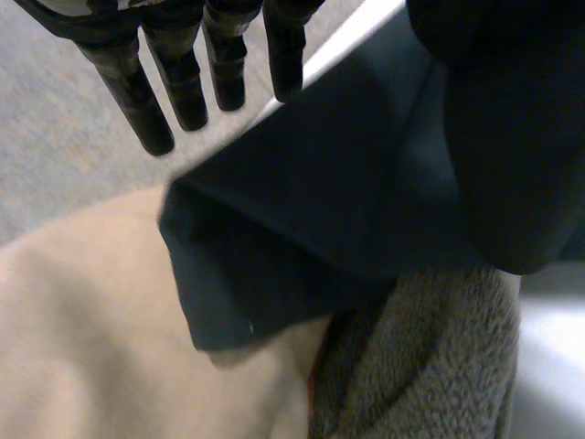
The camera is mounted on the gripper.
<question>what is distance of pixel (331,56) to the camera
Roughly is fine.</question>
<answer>23 inches</answer>
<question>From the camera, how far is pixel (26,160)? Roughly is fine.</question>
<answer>20 inches</answer>
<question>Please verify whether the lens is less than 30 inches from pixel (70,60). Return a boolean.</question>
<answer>true</answer>
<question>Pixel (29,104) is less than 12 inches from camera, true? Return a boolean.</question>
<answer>false</answer>
